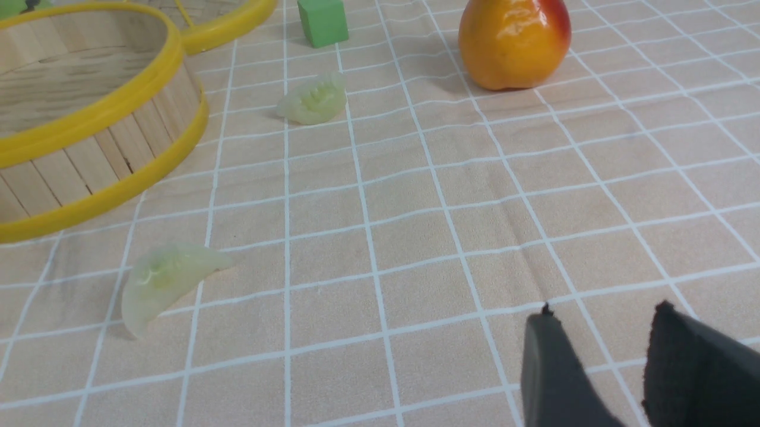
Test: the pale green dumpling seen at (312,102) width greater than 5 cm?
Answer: No
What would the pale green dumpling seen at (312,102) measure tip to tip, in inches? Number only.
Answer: 2.0
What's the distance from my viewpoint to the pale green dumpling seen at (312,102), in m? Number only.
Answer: 0.401
